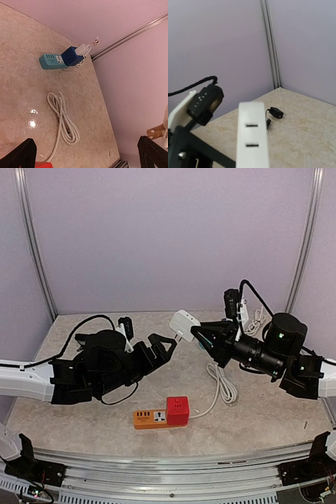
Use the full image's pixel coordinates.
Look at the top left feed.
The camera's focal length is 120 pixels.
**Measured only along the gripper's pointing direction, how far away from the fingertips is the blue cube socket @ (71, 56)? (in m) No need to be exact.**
0.41 m in the pointing direction.

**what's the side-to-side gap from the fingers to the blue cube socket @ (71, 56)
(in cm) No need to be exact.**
Just about 5 cm to the left.

